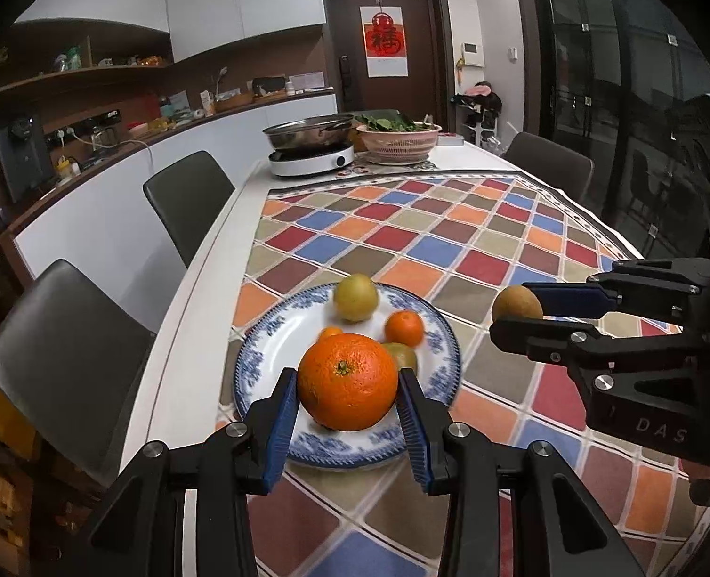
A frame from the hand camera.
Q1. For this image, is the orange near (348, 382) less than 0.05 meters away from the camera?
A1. Nope.

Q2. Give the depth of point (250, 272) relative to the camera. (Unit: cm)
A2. Depth: 41.1 centimeters.

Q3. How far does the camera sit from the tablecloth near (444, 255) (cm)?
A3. Somewhere near 40.1 centimeters.

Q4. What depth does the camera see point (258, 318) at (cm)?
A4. 33.3 centimeters, roughly.

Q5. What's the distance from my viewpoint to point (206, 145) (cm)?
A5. I'd estimate 147.1 centimeters.

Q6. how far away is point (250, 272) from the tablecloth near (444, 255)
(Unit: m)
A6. roughly 0.284 meters

